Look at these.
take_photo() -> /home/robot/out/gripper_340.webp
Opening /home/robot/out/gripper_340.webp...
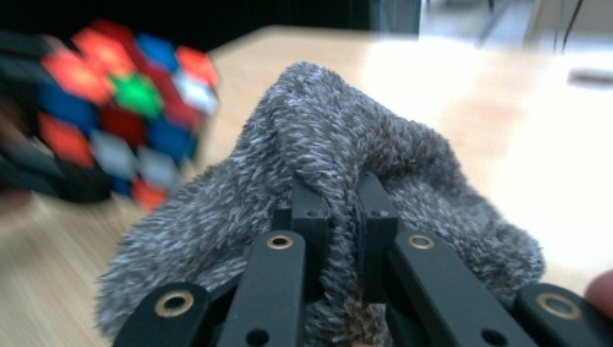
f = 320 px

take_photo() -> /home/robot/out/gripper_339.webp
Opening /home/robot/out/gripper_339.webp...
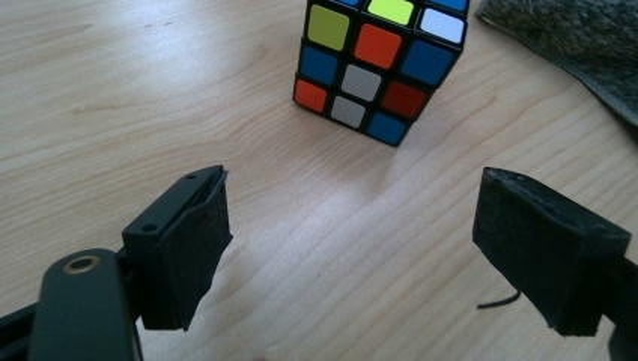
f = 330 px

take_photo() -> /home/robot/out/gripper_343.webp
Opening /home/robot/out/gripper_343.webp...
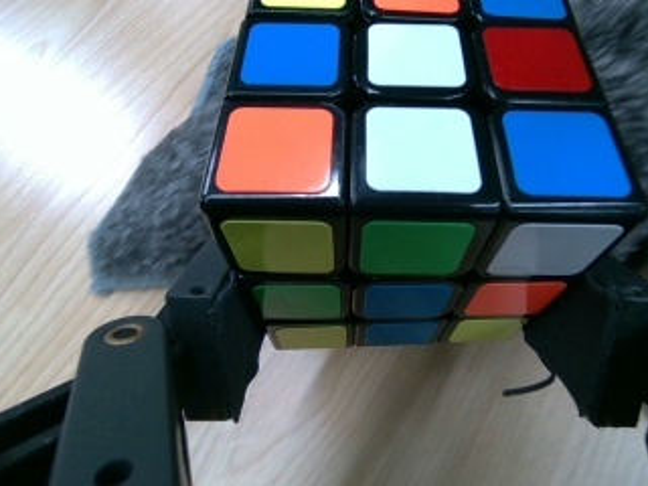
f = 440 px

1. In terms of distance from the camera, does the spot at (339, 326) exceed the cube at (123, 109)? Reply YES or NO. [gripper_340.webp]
NO
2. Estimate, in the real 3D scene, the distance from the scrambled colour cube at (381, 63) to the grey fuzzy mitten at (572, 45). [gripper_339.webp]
14.3 cm
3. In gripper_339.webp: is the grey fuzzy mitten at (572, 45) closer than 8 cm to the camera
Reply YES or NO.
NO
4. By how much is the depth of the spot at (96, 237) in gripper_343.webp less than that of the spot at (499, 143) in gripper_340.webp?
9.1 cm
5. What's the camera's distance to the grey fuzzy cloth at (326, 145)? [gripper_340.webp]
9.4 cm
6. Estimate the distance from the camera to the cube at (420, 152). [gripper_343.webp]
5.5 cm
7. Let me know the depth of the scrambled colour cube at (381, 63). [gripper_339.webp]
12.1 cm
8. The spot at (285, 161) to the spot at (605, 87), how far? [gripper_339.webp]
19.1 cm
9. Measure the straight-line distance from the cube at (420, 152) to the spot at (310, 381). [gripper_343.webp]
9.6 cm
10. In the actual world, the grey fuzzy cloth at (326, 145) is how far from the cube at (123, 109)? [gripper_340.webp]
8.8 cm
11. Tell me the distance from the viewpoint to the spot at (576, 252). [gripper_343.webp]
6.0 cm
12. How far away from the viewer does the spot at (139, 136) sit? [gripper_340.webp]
13.5 cm
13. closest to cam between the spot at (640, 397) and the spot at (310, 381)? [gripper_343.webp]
the spot at (640, 397)
